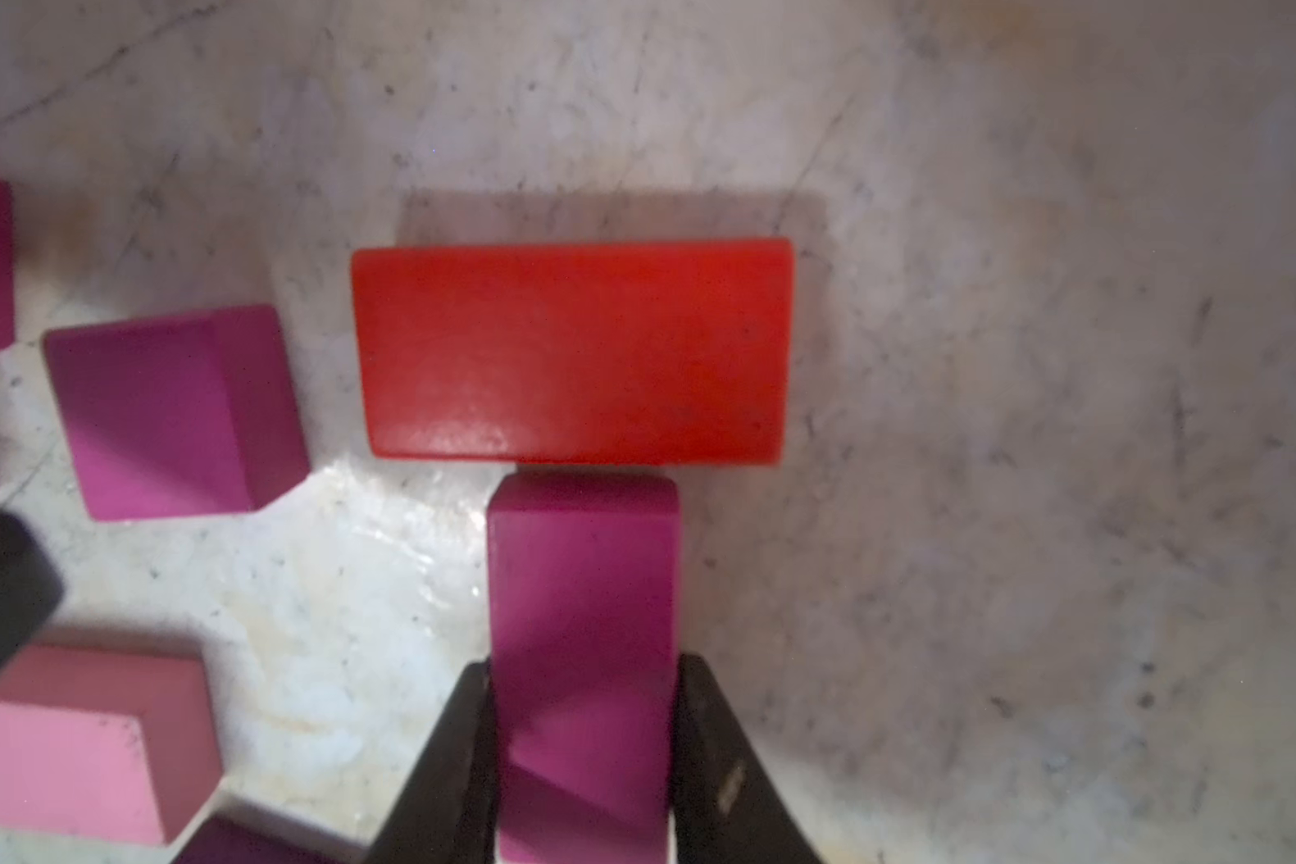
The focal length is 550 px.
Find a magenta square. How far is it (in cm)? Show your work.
Pixel: (171, 391)
Edges: (165, 316), (190, 515)
Apparent size = sqrt((190 - 165)^2 + (515 - 316)^2) = 201 px
Physical size: about 3.0 cm
Depth = focal length * physical size / apparent size = 550 * 3.0 / 201 = 8.2 cm
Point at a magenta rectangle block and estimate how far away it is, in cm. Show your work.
Pixel: (581, 534)
Edges: (492, 672), (675, 675)
Apparent size = sqrt((675 - 492)^2 + (675 - 672)^2) = 183 px
Physical size: about 2.9 cm
Depth = focal length * physical size / apparent size = 550 * 2.9 / 183 = 8.7 cm
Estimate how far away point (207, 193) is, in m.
0.096
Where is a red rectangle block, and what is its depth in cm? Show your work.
Pixel: (532, 353)
Edges: (360, 354), (787, 351)
Apparent size = sqrt((787 - 360)^2 + (354 - 351)^2) = 427 px
Physical size: about 6.4 cm
Depth = focal length * physical size / apparent size = 550 * 6.4 / 427 = 8.2 cm
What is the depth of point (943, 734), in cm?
9.9
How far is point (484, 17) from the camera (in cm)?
8.5
